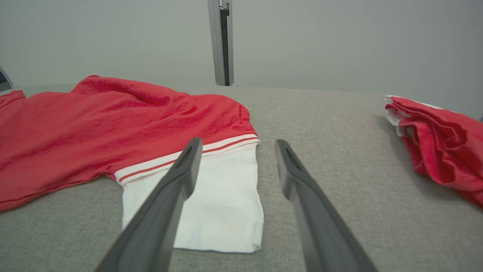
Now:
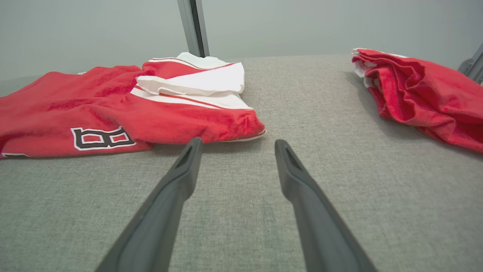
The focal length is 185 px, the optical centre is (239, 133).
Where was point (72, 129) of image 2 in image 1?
moved
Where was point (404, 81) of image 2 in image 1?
[443, 140]
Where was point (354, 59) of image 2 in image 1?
[387, 107]
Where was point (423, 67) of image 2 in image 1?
[465, 131]
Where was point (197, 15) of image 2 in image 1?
[227, 40]
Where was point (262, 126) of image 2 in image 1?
hidden
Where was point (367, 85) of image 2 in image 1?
[400, 134]
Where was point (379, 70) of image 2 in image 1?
[416, 125]
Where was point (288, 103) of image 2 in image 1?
[320, 146]
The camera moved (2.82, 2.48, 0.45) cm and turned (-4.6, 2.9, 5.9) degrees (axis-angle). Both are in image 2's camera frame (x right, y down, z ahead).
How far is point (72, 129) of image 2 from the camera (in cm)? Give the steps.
Same point in image 1: it moved, so can't triangulate
Depth ~ 18.4 cm
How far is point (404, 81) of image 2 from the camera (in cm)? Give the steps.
Same point in image 1: (443, 140)
Lens distortion: too large to triangulate
Depth ~ 18.0 cm
